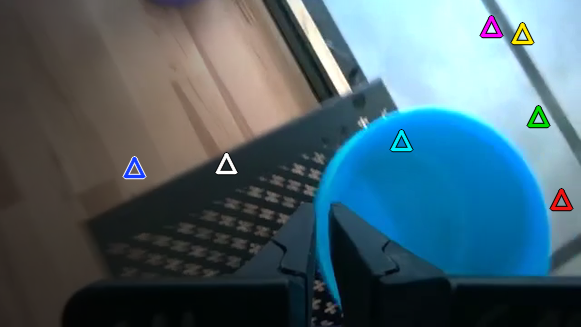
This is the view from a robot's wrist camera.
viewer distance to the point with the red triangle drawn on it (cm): 131.1
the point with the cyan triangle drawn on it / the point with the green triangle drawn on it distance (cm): 161.9
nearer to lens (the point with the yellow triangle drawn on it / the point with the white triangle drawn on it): point with the white triangle drawn on it
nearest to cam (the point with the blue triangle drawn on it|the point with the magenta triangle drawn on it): point with the blue triangle drawn on it
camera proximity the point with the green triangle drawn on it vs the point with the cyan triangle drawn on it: point with the cyan triangle drawn on it
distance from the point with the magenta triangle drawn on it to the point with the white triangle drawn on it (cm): 169.2
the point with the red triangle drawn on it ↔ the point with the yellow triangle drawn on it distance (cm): 80.6
